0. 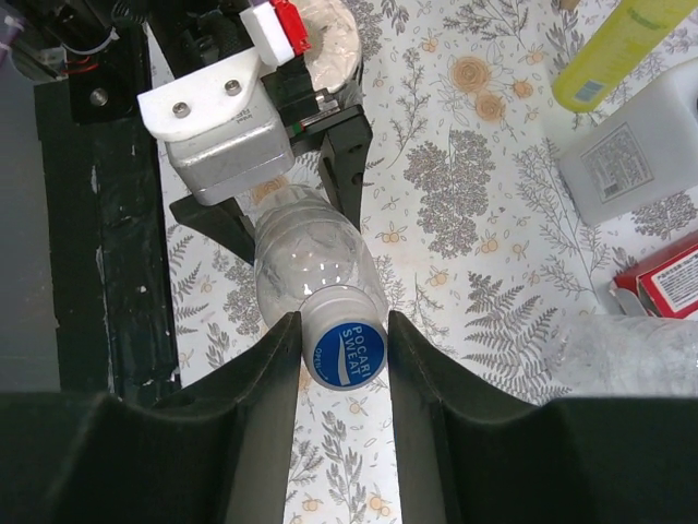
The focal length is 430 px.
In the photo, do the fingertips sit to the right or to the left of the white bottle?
left
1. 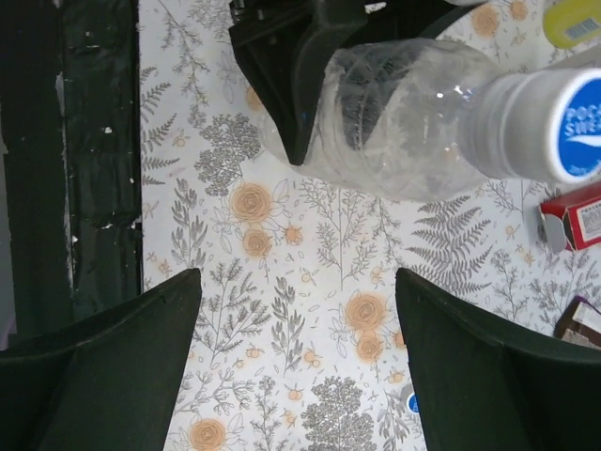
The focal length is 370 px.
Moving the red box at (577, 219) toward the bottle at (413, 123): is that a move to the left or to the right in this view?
left
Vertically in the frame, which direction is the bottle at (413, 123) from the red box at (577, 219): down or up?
up
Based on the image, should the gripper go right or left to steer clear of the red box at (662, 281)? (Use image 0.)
left
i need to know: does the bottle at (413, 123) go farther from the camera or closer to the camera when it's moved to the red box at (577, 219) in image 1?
farther
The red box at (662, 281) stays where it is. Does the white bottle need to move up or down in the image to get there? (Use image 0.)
down
